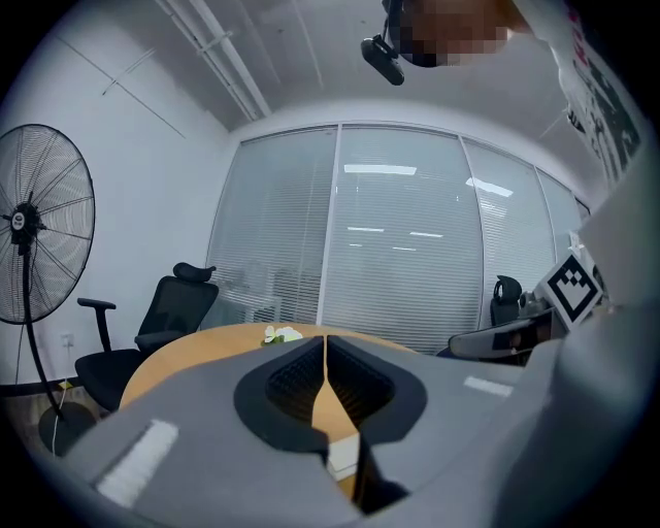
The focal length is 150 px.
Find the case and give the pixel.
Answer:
(342, 454)

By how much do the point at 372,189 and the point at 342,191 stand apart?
0.709ft

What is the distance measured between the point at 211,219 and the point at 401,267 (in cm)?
166.3

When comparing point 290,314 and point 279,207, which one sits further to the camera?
point 279,207

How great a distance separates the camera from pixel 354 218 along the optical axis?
1026mm

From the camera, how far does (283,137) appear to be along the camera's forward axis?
1251mm

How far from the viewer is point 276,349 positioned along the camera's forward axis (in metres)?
0.080

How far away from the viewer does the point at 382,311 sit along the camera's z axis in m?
0.918

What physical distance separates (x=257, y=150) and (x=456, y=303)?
2.141m

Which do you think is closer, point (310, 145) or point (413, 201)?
point (413, 201)

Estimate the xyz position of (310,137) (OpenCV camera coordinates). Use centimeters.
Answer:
(-13.4, -113.4, 119.2)

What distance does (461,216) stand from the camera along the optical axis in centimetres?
88.5

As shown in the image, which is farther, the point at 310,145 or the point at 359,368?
the point at 310,145

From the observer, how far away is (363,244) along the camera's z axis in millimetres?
993

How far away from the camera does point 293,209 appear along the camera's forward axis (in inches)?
44.19

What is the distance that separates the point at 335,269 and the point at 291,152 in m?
1.118

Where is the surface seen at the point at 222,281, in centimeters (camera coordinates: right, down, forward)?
(-87.3, 16.6, 116.5)

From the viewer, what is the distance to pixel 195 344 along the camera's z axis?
0.415 meters
